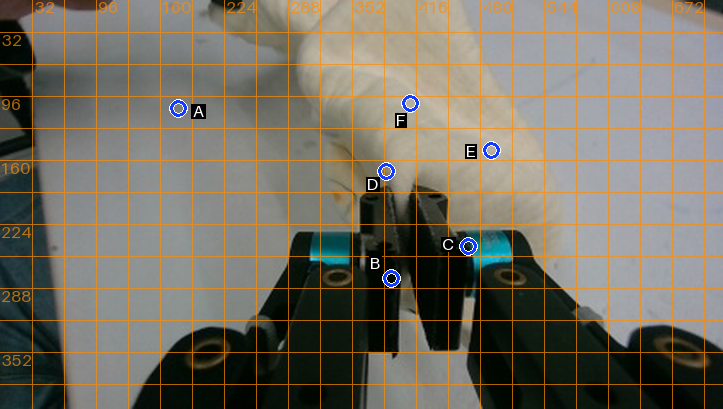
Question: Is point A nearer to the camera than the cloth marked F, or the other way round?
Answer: the cloth marked F

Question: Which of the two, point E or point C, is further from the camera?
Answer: point E

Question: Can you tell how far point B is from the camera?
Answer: 7.8 cm

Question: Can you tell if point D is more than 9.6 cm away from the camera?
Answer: yes

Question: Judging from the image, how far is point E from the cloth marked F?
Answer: 4.0 cm

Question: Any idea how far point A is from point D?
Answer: 22.4 cm

